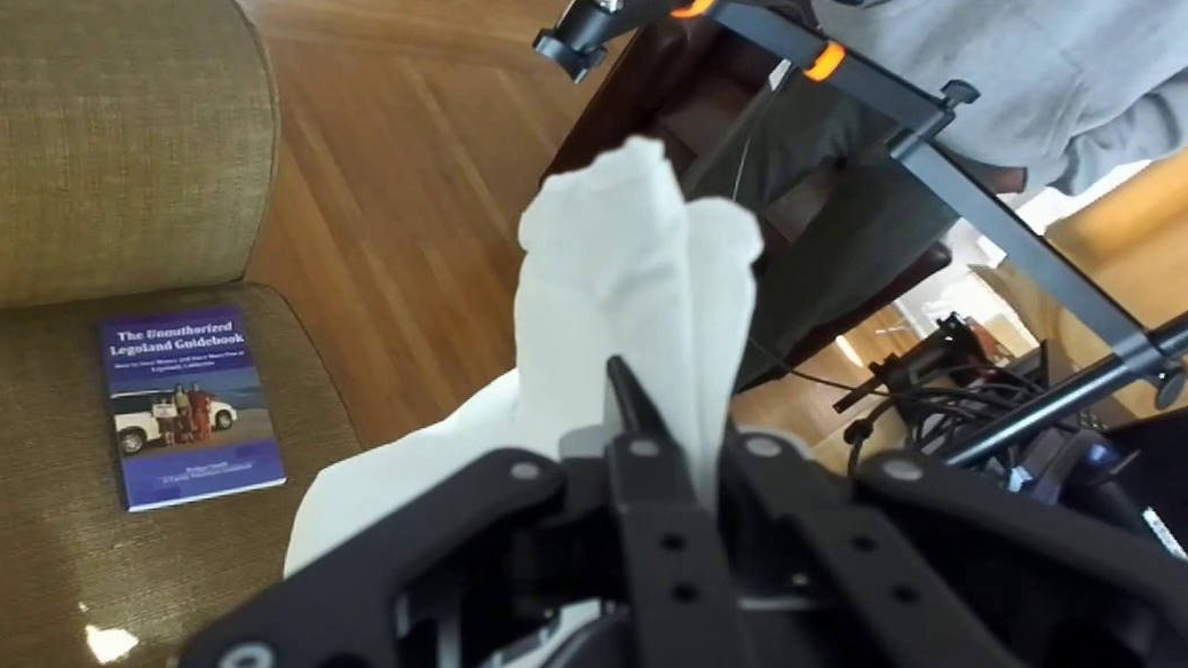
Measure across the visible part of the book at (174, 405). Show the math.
Actual span ~ 15.2 cm
Edges: (112, 417), (261, 390)
Span in pixels = sqrt((261 - 112)**2 + (417 - 390)**2) = 151 px
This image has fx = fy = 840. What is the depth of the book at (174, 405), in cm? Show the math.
Depth = focal length * actual span / span in pixels = 840 * 15.2 / 151 = 84.6 cm
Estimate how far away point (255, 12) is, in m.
2.151
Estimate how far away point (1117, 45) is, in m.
0.929
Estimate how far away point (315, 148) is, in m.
1.953
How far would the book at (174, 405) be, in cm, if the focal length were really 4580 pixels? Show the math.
Depth = focal length * actual span / span in pixels = 4580 * 15.2 / 151 = 461.0 cm
